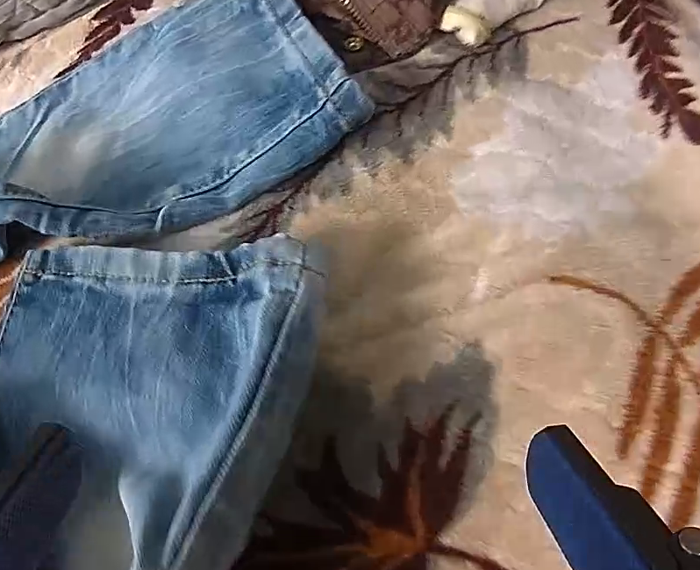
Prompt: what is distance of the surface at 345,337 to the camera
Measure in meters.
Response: 0.200 metres

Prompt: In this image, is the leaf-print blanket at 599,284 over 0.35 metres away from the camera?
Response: nope

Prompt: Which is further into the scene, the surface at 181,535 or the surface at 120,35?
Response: the surface at 120,35

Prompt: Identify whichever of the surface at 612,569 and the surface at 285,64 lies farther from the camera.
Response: the surface at 285,64

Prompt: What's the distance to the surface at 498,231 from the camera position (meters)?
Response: 0.210 metres

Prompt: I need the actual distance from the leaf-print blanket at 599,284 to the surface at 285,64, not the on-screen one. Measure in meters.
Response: 0.189 metres

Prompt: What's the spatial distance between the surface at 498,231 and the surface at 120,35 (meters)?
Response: 0.301 metres

